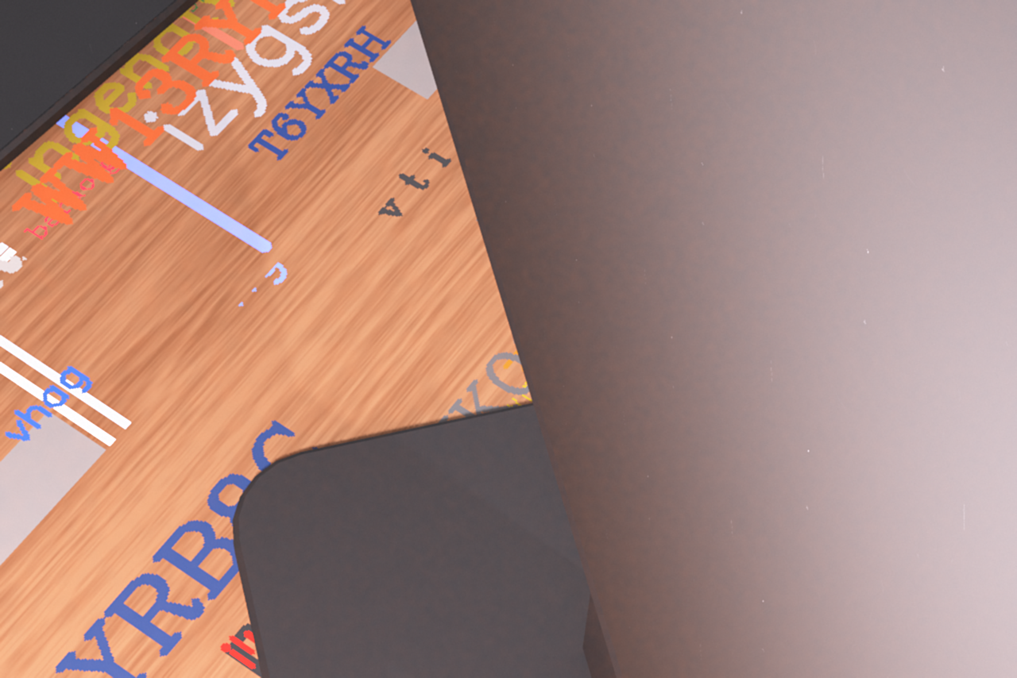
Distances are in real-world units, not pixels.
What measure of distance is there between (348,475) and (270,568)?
3.8cm

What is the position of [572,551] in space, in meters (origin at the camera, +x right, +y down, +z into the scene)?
(0.019, 0.062, 0.668)

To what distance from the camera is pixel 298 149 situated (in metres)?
0.753

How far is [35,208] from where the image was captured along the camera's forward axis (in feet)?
2.421

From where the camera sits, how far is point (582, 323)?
500 mm

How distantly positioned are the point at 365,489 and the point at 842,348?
0.373 metres

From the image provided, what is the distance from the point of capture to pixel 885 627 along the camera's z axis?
0.324 meters

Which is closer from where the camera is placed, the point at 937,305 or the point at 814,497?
the point at 937,305

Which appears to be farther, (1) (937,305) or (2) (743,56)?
(2) (743,56)

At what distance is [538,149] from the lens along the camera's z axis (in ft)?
1.672

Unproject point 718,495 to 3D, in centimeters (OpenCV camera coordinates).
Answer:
(3.8, 2.8, 40.8)

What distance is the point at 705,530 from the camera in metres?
0.424

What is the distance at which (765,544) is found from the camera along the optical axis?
38.2 cm

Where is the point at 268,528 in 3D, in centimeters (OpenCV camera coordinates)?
(-7.0, 5.6, 66.9)

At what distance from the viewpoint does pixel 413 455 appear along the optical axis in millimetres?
684

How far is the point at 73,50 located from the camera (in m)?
0.761

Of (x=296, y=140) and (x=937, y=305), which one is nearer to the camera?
(x=937, y=305)

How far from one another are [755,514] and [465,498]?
0.976 ft

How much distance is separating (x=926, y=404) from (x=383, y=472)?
40.4 cm

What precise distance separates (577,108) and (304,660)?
9.63 inches

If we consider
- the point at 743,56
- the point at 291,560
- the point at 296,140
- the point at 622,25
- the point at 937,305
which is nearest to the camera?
the point at 937,305

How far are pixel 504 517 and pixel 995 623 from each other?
400 millimetres

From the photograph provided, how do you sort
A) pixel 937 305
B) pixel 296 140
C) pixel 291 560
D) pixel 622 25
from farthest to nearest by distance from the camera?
pixel 296 140 > pixel 291 560 > pixel 622 25 > pixel 937 305
